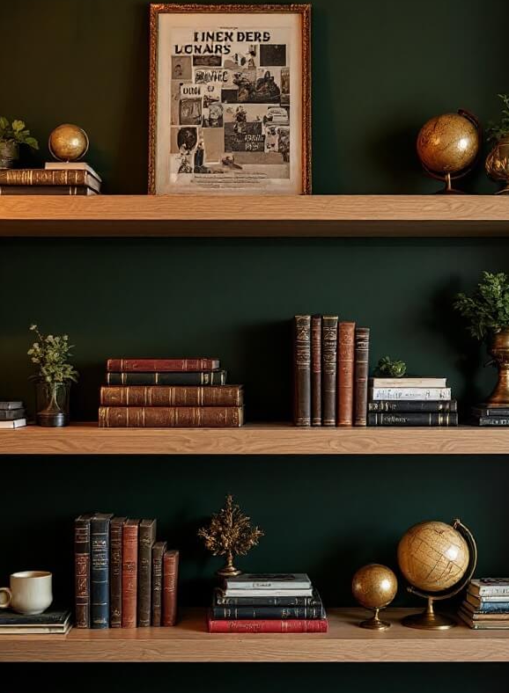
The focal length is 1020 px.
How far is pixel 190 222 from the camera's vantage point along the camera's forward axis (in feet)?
8.53

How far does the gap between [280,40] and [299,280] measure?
2.16 feet

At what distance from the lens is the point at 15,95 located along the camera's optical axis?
287 centimetres

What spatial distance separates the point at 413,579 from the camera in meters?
2.66

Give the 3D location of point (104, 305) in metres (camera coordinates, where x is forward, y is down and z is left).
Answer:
(2.86, -0.11, 0.42)

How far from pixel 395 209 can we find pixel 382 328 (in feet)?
1.42

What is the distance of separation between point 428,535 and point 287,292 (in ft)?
2.55

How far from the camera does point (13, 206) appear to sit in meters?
2.52

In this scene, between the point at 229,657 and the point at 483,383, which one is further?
the point at 483,383

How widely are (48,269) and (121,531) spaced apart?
79cm

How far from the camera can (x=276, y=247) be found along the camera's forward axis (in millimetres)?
2882

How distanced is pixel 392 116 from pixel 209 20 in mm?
571

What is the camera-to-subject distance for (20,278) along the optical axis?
113 inches

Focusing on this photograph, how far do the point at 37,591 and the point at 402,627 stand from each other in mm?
945

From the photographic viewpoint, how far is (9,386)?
112 inches

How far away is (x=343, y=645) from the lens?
8.11 feet

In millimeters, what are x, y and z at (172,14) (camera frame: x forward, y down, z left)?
(2878, -914, 229)

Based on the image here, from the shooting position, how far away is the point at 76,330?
2.86 meters

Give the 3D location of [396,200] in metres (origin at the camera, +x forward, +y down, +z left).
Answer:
(2.57, -0.36, -0.35)
